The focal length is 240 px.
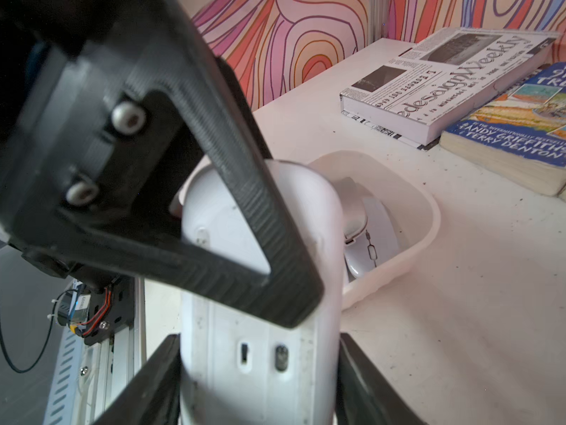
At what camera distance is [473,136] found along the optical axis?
0.33m

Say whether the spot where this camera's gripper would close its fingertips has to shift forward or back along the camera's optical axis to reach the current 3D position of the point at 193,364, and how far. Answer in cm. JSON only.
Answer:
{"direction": "back", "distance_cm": 2.5}

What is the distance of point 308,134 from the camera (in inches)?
18.84

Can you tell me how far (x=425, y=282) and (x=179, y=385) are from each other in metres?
0.26

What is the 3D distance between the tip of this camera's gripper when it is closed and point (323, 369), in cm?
3.2

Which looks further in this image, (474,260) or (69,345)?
(69,345)

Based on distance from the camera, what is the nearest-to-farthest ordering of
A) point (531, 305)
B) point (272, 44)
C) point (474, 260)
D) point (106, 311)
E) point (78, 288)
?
1. point (531, 305)
2. point (474, 260)
3. point (106, 311)
4. point (78, 288)
5. point (272, 44)

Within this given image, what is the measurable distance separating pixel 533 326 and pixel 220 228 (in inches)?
11.18

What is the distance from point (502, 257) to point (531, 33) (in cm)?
36.8

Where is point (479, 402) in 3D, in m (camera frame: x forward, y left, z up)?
(0.197, -0.149, -0.135)

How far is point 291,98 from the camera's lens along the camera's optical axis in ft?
1.94

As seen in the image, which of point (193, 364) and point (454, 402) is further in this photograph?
point (454, 402)

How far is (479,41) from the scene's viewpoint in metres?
0.43

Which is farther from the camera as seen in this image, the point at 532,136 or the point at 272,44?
the point at 272,44

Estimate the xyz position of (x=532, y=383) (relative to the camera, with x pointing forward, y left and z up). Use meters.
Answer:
(0.199, -0.187, -0.120)

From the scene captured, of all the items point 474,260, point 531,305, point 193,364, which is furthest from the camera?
point 474,260

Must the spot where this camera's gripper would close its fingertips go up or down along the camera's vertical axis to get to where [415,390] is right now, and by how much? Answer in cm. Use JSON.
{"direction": "down", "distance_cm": 8.7}

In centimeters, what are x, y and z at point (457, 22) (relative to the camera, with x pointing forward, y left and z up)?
(52.2, -35.6, 36.4)

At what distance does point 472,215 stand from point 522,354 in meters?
0.13

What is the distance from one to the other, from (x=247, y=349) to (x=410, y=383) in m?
0.21

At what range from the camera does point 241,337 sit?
0.07 m

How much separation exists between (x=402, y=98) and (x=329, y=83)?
24.1 cm

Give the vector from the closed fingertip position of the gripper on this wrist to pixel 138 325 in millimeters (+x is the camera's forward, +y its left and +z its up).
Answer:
(213, 190, -93)

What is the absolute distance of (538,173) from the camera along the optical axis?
27.8 centimetres

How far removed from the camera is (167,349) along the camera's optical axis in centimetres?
8.0

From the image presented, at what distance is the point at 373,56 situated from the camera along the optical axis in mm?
608

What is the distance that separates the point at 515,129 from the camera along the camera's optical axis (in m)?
0.32
